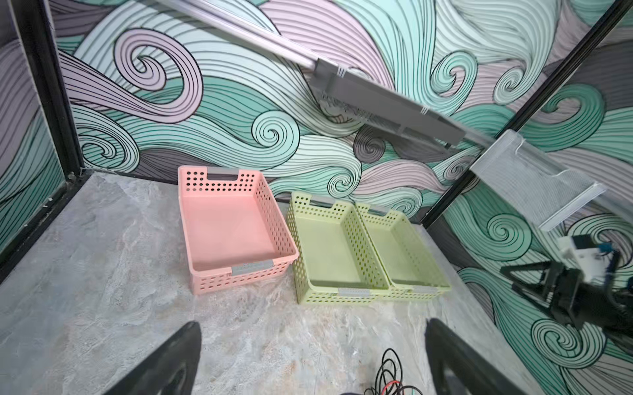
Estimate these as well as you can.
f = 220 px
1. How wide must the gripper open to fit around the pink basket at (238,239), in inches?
Roughly 8.9 inches.
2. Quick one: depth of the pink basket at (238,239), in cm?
Roughly 54.7 centimeters.
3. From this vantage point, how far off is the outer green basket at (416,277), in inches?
Roughly 27.5 inches.
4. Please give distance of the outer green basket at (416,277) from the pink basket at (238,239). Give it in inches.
Roughly 21.7 inches.
